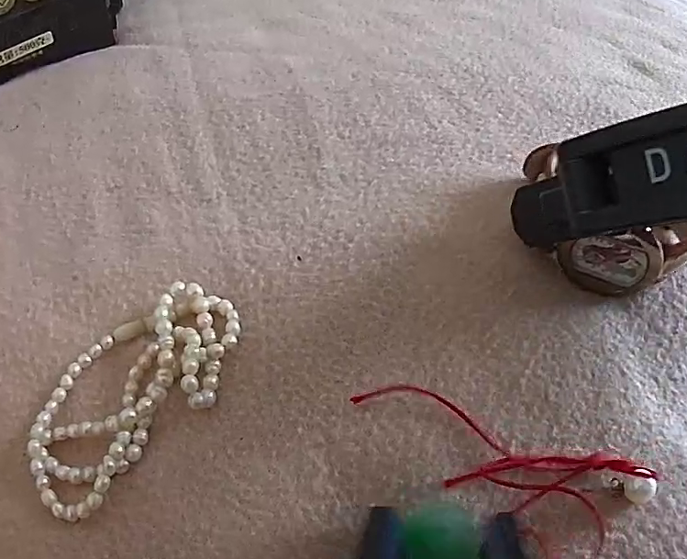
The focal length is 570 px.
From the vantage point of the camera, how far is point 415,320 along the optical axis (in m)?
0.15

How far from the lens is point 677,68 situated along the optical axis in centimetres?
26.7

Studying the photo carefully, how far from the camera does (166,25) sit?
290mm

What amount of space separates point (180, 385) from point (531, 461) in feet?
0.29

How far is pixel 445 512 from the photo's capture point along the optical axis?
0.11m

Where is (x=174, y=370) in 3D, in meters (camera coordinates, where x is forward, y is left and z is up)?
(0.141, 0.044, -0.022)

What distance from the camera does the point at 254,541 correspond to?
0.11m

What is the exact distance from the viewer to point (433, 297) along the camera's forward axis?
156 mm

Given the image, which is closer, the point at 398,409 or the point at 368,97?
the point at 398,409

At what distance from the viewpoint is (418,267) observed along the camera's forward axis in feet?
0.54

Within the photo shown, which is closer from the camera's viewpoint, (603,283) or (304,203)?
(603,283)

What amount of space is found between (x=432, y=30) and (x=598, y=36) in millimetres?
100

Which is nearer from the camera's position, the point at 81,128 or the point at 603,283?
the point at 603,283

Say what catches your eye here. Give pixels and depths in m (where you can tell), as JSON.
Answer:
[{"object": "pink blanket", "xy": [343, 153], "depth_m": 0.200}, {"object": "pearl earring", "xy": [638, 489], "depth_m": 0.115}, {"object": "pearl necklace", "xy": [132, 402]}, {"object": "red cord", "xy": [527, 466]}]

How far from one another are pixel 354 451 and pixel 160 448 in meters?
0.05

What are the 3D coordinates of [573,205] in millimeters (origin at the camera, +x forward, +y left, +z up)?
(99, -42, 15)

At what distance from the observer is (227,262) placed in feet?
0.54

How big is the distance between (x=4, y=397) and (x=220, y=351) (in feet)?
0.22
